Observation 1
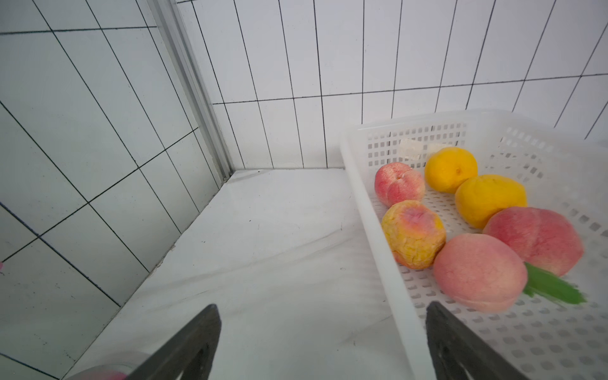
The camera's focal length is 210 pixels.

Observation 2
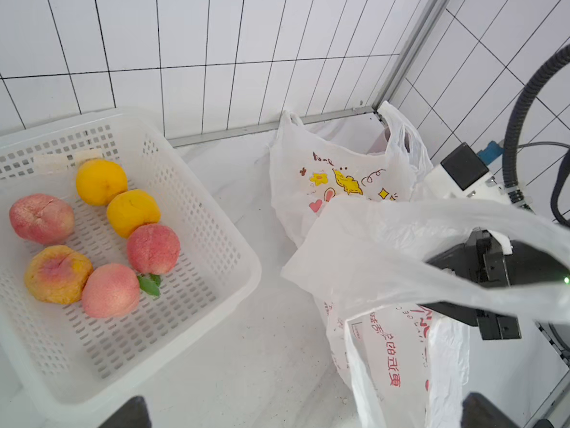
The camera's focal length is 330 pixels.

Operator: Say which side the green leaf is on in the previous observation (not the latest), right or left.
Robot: right
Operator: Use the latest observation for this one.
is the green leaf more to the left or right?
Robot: left
